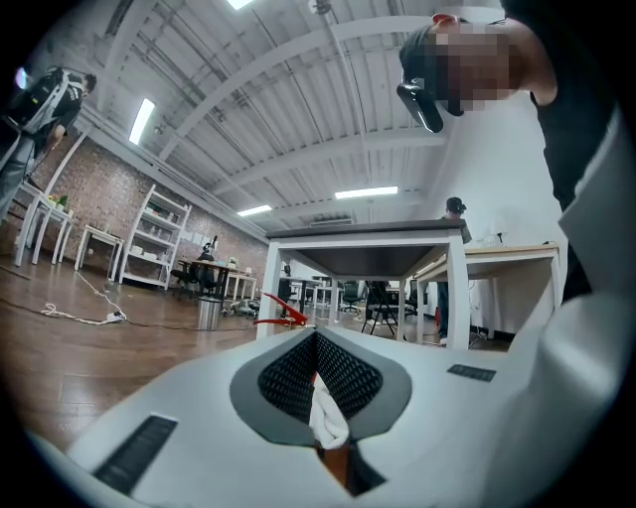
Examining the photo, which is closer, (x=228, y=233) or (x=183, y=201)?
(x=183, y=201)

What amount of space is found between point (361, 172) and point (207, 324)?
3.63 meters

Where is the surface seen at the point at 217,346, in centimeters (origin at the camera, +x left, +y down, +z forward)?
(72.9, 71.6, 89.1)

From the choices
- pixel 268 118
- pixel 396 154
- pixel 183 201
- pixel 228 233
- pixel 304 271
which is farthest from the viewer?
pixel 304 271

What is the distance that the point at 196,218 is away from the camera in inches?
136.23

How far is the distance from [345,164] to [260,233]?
390.7 centimetres

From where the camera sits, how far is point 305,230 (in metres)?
0.62

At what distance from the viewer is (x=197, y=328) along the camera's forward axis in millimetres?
1113

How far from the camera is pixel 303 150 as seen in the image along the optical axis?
243.4cm

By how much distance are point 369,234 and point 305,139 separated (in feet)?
8.69

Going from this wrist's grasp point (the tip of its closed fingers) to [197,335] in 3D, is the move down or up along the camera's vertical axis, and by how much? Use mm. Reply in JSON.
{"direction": "down", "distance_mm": 657}

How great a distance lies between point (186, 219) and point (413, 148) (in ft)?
15.78

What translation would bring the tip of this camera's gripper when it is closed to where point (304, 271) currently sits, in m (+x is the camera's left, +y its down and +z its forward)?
(0.400, 0.719, 5.581)

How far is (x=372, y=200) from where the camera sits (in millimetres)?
3464

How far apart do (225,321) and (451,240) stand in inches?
84.94

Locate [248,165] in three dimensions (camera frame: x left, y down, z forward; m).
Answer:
(1.460, -1.918, 2.906)

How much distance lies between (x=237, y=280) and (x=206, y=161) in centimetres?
327.5

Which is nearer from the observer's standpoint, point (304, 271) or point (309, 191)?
point (309, 191)

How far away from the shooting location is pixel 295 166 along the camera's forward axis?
2.60 meters

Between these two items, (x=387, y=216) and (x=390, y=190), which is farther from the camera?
(x=387, y=216)

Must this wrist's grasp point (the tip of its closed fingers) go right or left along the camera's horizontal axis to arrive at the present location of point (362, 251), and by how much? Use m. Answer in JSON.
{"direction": "right", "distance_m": 0.236}

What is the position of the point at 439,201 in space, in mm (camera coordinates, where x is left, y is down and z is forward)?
(-2710, -1076, 2616)

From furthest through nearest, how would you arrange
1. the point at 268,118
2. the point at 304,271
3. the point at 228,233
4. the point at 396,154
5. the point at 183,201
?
the point at 304,271
the point at 228,233
the point at 183,201
the point at 396,154
the point at 268,118

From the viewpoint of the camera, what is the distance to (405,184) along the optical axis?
302.8 centimetres

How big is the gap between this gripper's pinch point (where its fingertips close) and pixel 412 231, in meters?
0.50

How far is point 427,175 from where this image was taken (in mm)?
2592

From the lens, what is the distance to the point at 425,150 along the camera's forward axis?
205.3cm
